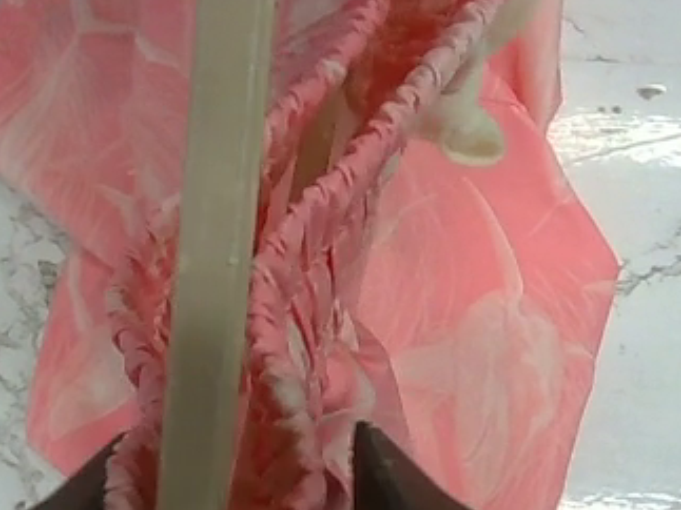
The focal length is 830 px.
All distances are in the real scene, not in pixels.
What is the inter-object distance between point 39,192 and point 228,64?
290mm

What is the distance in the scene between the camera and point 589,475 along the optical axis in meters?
0.345

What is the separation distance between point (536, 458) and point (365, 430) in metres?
0.218

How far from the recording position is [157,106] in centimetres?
35.9

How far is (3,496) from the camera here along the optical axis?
1.202ft

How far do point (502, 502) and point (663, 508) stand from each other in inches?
2.67

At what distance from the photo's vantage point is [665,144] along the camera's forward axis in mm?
354

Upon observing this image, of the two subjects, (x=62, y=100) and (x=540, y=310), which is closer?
(x=540, y=310)

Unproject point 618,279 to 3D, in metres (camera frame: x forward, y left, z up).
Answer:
(0.350, -0.113, -0.011)

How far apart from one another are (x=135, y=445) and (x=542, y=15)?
0.898ft

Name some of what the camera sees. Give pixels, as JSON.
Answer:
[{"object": "hanger", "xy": [213, 218]}]

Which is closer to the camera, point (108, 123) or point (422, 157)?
point (422, 157)

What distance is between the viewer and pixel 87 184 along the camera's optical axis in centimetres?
35.9

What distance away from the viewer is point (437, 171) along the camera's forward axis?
13.11 inches

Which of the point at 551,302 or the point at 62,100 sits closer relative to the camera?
the point at 551,302

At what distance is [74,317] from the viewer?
1.193ft

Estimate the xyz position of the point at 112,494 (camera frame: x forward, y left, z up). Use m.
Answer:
(0.103, 0.030, -0.031)

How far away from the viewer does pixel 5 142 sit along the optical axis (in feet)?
1.187
